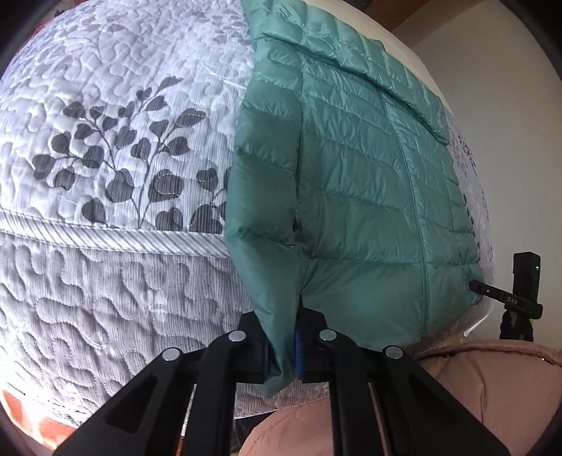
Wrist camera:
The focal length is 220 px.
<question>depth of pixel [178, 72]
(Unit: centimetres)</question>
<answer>roughly 14.7cm</answer>
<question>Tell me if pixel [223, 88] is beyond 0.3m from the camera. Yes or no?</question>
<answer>no</answer>
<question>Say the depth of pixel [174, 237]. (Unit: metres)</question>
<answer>roughly 0.127m</answer>
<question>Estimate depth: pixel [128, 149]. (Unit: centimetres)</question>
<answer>roughly 12.2cm</answer>
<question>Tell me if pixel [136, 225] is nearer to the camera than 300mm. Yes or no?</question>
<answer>yes</answer>
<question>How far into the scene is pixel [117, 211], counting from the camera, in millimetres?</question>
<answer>roughly 113mm</answer>
